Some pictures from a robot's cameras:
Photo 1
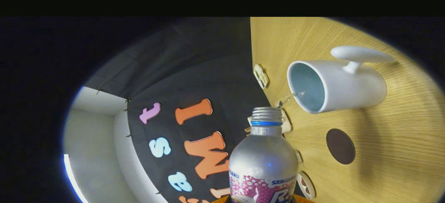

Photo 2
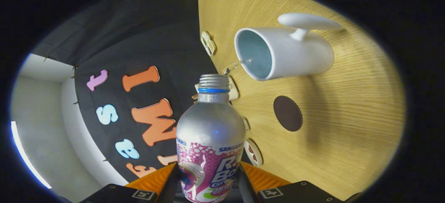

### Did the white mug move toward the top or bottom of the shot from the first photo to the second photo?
Top.

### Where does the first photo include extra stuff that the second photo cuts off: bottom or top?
Top.

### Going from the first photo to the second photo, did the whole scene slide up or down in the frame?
Up.

